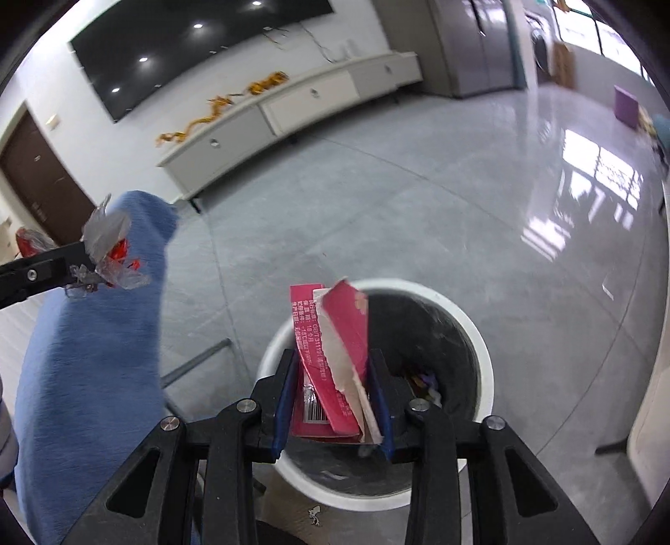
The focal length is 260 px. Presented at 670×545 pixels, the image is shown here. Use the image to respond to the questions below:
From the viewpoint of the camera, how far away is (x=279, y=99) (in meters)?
1.122

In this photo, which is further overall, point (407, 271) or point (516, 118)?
point (516, 118)

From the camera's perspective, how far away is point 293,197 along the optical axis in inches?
40.09

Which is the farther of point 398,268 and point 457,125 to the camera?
point 457,125

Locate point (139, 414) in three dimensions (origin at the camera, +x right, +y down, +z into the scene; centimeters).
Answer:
(-19.2, 12.3, 18.3)

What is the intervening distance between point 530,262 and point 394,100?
1.685 metres

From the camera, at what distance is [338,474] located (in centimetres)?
22.7

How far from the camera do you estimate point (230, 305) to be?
2.501 feet

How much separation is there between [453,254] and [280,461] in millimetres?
592

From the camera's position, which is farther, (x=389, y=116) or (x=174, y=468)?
(x=389, y=116)

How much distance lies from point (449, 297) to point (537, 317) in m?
0.220

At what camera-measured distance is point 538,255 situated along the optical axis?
50.3 centimetres

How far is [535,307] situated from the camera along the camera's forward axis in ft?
1.451

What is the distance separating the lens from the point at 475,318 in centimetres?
48.9

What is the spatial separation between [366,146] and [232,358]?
1099 millimetres

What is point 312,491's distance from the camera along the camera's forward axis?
18.3 cm

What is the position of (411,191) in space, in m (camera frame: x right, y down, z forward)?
(0.272, -0.341, 0.796)
